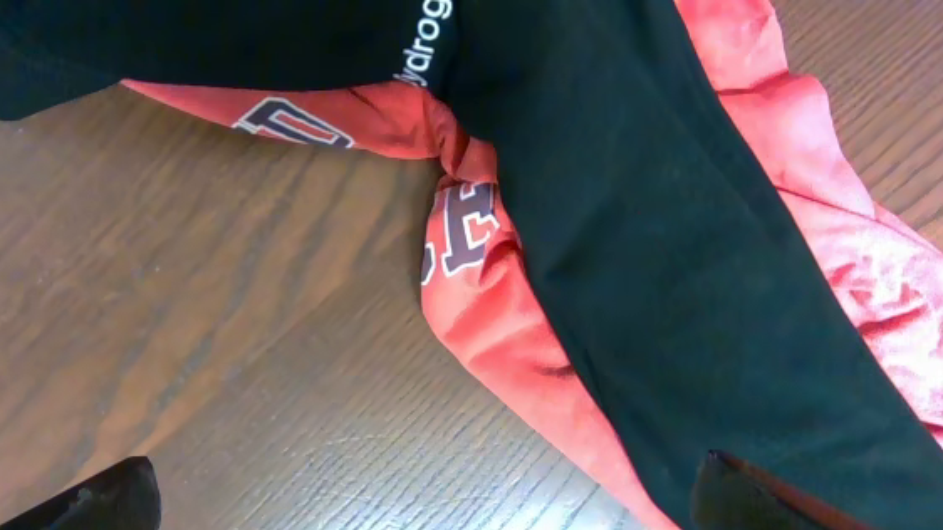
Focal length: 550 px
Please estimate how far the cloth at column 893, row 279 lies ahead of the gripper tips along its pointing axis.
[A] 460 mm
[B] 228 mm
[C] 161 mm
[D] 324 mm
[C] 161 mm
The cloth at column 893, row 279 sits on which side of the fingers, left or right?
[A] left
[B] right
[B] right
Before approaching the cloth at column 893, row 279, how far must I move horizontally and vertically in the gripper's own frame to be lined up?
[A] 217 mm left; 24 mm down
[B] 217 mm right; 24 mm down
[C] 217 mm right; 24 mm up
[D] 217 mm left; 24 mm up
[B] 217 mm right; 24 mm down
